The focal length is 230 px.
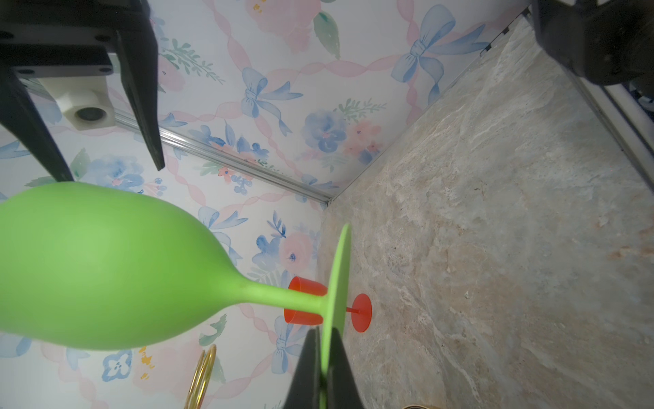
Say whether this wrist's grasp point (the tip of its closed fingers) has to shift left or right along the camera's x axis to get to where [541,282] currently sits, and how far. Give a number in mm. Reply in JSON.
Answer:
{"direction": "right", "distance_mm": 234}

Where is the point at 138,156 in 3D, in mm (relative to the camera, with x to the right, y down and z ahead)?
(-568, -151, 707)

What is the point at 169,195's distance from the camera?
70.7 cm

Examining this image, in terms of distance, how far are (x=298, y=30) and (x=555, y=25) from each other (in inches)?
16.48

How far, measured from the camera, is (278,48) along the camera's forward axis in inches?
19.59

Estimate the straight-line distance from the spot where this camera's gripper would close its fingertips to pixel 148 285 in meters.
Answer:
0.08

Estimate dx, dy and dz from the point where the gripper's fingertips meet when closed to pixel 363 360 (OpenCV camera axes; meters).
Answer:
(0.081, 0.229, 0.356)

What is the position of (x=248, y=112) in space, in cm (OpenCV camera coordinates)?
(-20.9, -25.4, 64.9)

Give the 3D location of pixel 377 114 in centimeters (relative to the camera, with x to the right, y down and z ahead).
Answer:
(14.4, -23.2, 60.4)

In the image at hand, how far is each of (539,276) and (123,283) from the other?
353mm

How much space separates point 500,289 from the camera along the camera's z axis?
0.28 meters

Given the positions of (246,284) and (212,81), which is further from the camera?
(212,81)

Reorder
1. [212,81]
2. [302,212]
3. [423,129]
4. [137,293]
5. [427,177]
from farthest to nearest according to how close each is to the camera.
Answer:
[302,212] > [212,81] > [423,129] > [427,177] > [137,293]

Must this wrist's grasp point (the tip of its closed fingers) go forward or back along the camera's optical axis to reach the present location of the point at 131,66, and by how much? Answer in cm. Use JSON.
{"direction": "forward", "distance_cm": 4.3}

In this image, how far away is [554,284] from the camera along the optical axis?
23.4 centimetres

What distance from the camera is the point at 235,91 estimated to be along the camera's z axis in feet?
1.97

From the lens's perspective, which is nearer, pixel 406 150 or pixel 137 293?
pixel 137 293

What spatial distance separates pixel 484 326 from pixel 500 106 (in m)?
0.29

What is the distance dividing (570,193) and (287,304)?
316mm

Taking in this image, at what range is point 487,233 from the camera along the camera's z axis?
30.8cm

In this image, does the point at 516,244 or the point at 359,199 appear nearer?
the point at 516,244

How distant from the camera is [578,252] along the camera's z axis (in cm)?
22.5

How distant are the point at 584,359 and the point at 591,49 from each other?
236 mm

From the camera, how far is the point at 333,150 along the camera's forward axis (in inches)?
28.82

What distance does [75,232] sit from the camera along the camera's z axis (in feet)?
0.32

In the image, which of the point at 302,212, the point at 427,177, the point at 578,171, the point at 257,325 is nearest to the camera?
the point at 578,171

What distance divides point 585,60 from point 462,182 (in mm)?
213
